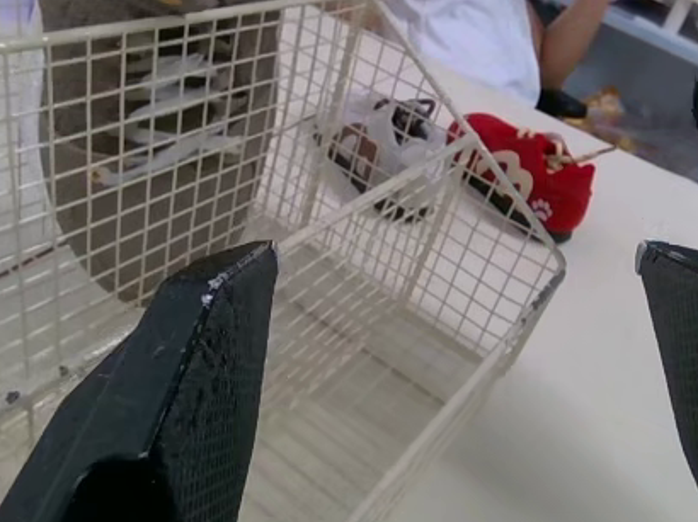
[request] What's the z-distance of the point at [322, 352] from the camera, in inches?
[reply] 14.7
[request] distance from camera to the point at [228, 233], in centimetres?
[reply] 33.2
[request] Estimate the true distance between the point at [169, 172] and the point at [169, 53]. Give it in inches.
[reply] 2.1
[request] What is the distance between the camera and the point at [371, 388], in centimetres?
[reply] 36.2
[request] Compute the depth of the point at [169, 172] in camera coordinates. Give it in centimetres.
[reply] 27.5
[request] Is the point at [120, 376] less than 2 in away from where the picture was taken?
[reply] no
